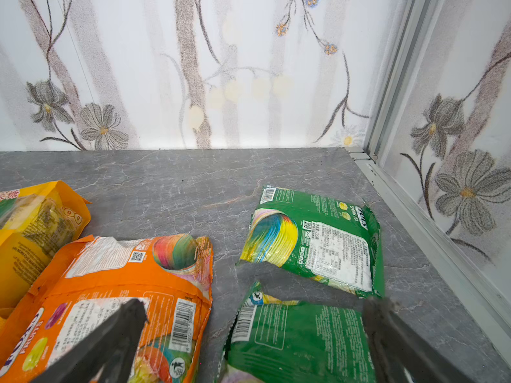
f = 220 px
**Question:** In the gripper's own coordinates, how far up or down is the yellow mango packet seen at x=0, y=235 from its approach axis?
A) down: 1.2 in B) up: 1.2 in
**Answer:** A)

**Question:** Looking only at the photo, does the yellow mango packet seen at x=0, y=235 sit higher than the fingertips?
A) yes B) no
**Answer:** A)

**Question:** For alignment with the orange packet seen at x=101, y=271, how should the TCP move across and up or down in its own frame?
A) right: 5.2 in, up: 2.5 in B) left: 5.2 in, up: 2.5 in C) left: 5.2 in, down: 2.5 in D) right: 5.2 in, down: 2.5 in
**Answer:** C)

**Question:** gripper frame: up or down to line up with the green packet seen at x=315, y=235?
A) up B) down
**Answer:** B)

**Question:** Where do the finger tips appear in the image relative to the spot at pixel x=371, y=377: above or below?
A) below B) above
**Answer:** B)

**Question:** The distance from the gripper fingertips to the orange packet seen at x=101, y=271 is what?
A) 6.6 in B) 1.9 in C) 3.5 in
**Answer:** A)

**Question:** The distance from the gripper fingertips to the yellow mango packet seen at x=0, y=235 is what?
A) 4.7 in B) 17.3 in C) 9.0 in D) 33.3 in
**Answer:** C)

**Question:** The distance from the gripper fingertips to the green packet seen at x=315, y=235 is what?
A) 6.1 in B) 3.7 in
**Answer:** A)

